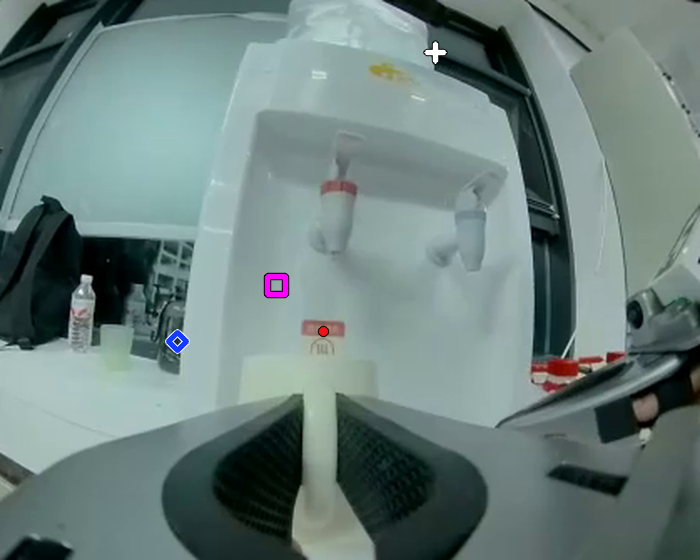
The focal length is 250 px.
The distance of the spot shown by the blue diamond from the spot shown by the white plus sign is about 161 centimeters.
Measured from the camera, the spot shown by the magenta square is 19 centimeters away.
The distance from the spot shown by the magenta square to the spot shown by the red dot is 5 centimeters.
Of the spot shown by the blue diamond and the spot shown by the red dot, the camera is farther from the spot shown by the blue diamond.
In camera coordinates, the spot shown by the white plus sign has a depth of 98 centimeters.
